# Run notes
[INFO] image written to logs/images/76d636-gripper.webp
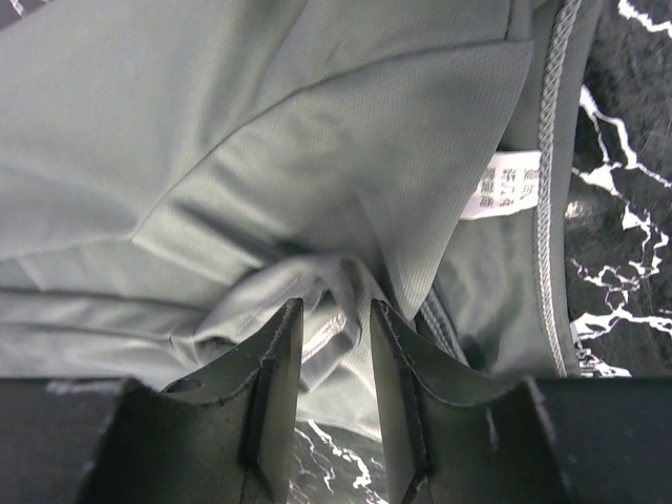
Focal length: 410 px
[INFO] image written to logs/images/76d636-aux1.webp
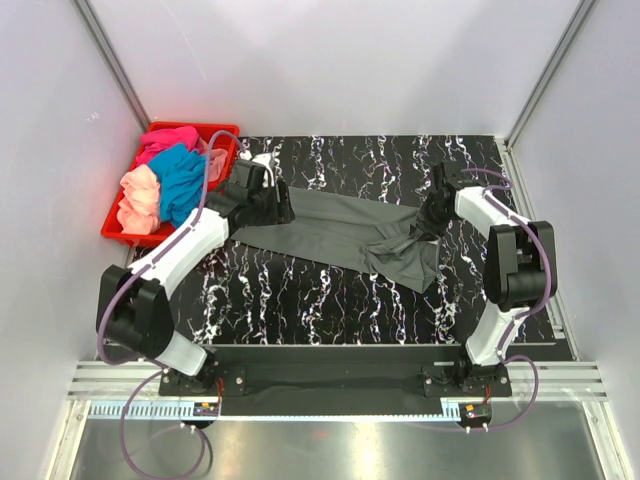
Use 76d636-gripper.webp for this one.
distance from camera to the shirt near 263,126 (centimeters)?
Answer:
It's roughly 15.0 centimetres from the lens.
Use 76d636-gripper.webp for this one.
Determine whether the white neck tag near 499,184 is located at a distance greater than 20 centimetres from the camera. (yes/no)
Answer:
no
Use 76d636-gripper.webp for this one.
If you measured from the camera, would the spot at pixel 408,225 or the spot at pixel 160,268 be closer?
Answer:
That's the spot at pixel 408,225.
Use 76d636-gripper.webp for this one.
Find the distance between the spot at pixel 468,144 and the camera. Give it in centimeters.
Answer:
I'd say 12.6 centimetres.
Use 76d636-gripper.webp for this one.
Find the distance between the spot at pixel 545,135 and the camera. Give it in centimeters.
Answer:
Around 13.0 centimetres.
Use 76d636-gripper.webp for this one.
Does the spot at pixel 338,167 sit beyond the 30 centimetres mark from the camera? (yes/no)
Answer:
no
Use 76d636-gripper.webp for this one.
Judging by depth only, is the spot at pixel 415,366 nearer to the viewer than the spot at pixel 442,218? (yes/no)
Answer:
yes
